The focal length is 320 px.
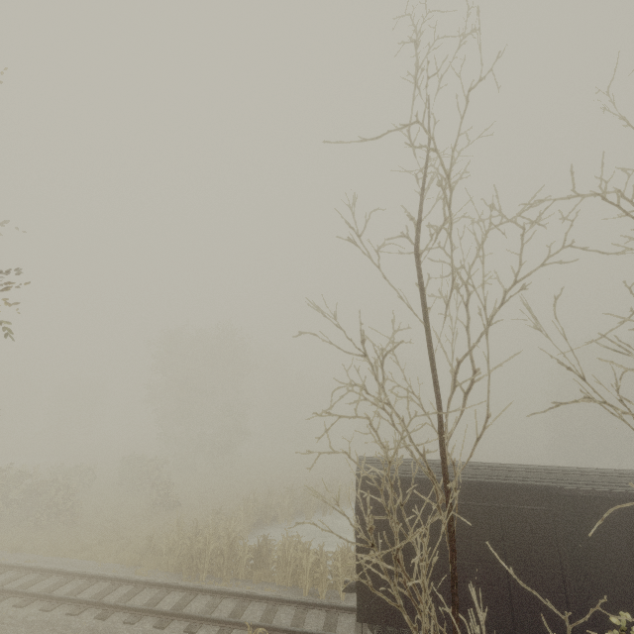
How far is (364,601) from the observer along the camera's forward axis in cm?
870

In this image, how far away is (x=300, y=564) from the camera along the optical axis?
12883 millimetres

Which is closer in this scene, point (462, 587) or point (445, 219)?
point (445, 219)

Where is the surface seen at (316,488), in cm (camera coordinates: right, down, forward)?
(-4, 1320, 2434)

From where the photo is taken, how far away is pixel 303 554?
12.4 m

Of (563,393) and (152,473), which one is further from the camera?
(563,393)

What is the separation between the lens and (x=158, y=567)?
14.2 metres

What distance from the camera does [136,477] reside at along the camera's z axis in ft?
87.4

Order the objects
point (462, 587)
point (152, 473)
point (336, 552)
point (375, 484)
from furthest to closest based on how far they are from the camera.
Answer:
1. point (152, 473)
2. point (336, 552)
3. point (462, 587)
4. point (375, 484)

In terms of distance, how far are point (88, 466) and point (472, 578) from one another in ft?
96.9

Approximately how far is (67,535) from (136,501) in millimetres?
6146

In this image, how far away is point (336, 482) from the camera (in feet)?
92.3

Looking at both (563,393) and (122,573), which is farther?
(563,393)

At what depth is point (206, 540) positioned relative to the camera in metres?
13.9

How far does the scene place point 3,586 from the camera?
447 inches

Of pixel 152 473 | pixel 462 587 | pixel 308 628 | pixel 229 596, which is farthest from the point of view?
pixel 152 473

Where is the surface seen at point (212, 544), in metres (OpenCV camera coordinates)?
(-4.64, 10.09, 14.06)
